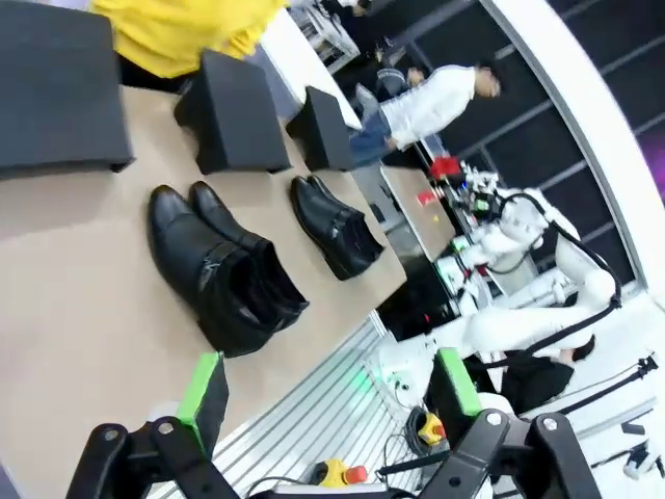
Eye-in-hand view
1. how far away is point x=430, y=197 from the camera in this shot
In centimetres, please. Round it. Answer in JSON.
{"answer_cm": 242}
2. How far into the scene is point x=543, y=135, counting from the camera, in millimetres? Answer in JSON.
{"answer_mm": 3466}
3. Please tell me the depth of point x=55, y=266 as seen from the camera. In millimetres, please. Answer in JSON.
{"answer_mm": 355}
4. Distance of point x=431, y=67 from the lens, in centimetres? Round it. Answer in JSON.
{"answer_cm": 377}
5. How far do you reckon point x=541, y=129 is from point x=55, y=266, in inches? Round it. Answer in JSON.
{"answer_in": 167}
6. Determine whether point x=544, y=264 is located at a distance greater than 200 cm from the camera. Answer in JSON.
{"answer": true}
